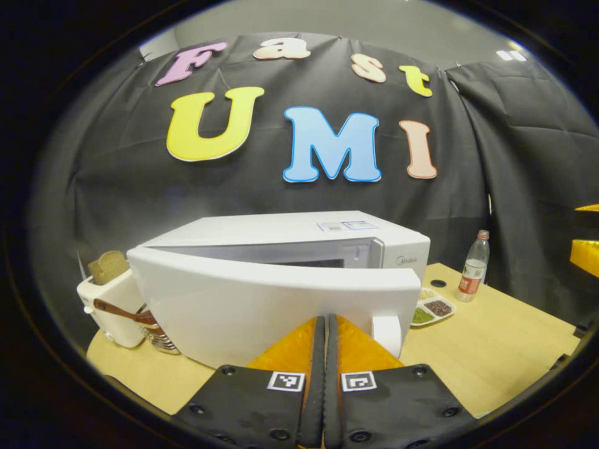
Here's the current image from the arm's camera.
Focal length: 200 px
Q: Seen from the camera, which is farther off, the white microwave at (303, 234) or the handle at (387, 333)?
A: white microwave
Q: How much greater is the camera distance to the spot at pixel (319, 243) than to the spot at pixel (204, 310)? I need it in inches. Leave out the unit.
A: 3.8
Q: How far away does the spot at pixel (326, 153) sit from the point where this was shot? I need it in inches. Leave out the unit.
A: 25.2
